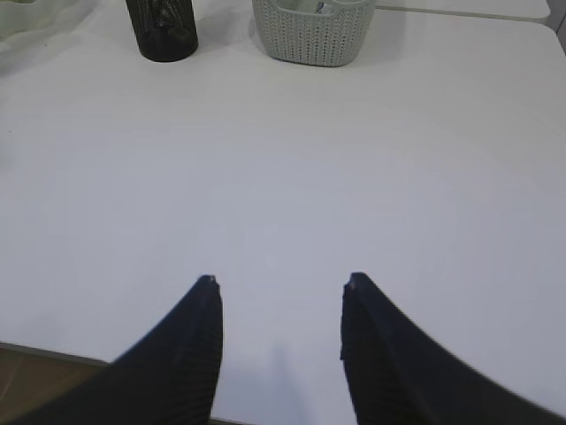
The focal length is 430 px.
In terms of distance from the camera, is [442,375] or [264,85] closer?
[442,375]

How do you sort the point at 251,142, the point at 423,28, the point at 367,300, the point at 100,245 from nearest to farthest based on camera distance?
1. the point at 367,300
2. the point at 100,245
3. the point at 251,142
4. the point at 423,28

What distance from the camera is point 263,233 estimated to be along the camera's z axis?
40.1cm

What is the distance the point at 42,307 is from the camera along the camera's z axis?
35.6 centimetres

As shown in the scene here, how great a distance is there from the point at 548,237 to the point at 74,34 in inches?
24.84

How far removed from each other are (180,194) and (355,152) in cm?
18.9

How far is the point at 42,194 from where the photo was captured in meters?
0.430

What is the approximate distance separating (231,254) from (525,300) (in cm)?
24.9

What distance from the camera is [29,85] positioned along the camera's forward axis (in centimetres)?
53.8

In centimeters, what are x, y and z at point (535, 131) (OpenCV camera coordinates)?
(27.9, -7.2, 48.8)

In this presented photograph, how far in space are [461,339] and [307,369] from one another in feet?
0.401

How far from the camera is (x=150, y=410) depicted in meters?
0.062

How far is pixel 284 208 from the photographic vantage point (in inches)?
16.50

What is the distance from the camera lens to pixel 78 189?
433 millimetres

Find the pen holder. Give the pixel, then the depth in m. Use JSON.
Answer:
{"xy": [162, 27], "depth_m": 0.551}

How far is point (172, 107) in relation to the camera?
514 mm

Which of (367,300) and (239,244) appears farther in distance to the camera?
(239,244)

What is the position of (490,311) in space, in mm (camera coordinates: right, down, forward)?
(166, 93, 354)
